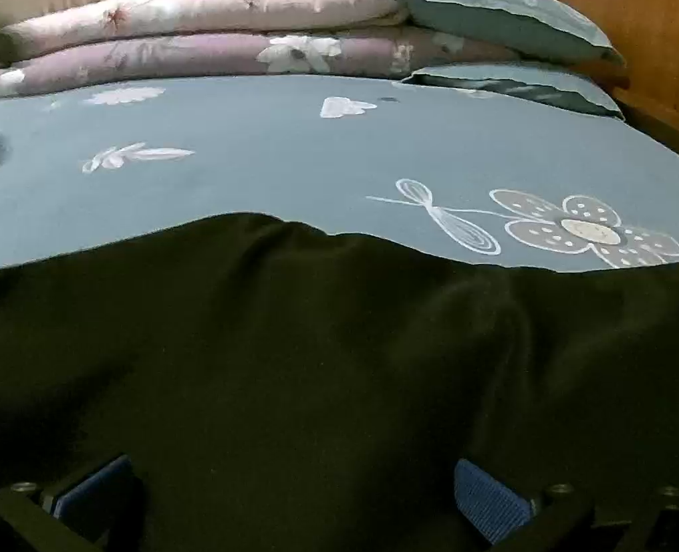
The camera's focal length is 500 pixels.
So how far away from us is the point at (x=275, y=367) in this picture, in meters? Approx. 0.175 m
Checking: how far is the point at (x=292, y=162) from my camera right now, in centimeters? Approx. 41.4 cm
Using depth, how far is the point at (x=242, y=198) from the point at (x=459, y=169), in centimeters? Approx. 19.5 cm
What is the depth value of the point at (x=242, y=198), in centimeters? Approx. 34.5 cm
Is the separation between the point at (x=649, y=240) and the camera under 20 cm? No
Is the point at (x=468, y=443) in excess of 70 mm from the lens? Yes
